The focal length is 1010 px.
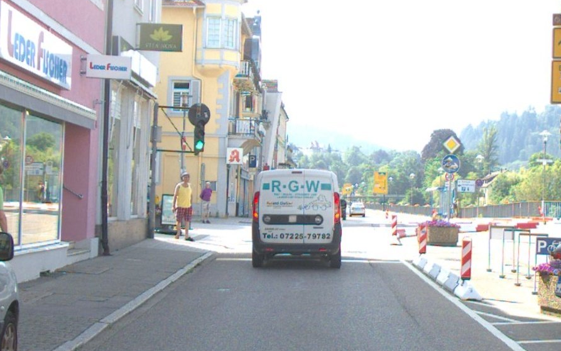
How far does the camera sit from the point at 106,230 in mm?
20556

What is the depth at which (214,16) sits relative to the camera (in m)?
52.3

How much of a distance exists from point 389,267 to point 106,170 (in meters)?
5.98

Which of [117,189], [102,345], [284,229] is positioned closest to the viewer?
[102,345]

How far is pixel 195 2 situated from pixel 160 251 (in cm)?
3172

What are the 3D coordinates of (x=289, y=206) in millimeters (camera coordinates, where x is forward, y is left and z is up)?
(19155, -172, -553)

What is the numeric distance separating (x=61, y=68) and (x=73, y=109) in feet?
4.30

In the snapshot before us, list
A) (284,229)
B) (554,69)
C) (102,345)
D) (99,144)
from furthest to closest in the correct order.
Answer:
1. (554,69)
2. (99,144)
3. (284,229)
4. (102,345)

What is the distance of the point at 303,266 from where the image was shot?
19.6m

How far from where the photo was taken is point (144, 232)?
25711 millimetres

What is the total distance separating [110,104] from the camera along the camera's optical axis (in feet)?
69.4

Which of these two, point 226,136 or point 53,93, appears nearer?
point 53,93

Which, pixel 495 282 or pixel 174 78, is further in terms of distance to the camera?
pixel 174 78

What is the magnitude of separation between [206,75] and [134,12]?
28.9m

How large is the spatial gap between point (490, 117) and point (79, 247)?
17.2 meters

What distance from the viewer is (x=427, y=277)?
17.8m

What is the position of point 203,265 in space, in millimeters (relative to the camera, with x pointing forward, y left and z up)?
(20212, 1539, -1698)

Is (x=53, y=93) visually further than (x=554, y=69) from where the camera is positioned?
No

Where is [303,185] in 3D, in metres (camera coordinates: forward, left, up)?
(19.15, -0.44, -0.18)

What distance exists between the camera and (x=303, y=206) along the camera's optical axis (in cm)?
1912

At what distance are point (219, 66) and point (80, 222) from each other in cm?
3323

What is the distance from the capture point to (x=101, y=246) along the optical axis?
20.4 meters

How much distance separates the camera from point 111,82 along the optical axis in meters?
21.3
